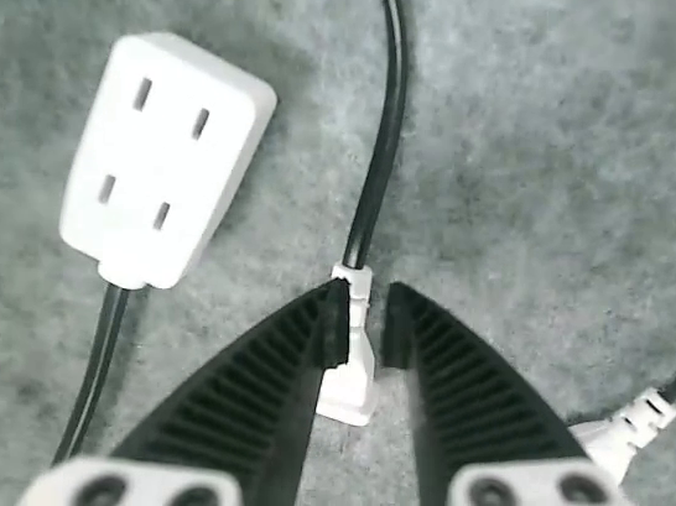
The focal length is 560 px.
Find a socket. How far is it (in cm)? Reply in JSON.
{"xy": [159, 158], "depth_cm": 12.3}
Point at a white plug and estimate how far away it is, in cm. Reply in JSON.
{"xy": [347, 392], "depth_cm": 15.1}
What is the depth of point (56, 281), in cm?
15.4
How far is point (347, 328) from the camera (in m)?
0.12
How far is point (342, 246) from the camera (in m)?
0.15
